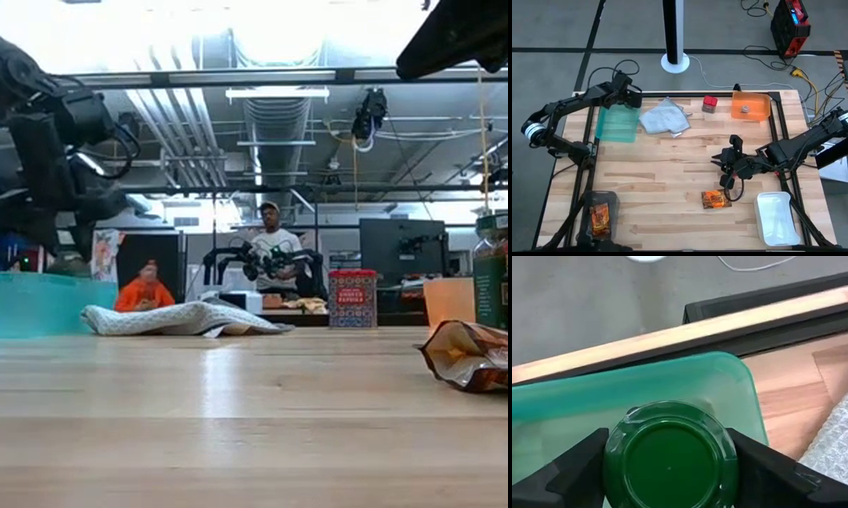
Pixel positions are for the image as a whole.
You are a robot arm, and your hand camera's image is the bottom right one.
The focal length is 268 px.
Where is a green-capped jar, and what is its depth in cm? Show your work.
Pixel: (671, 463)
Opposite edges: (603, 469), (737, 469)
Span in the image = 737 - 603 = 134 px
Actual span ≈ 4.3 cm
Depth = focal length * actual span / span in the image = 268 * 4.3 / 134 = 8.6 cm
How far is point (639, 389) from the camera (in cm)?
18.9
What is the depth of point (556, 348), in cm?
114.2
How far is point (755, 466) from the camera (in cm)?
7.8
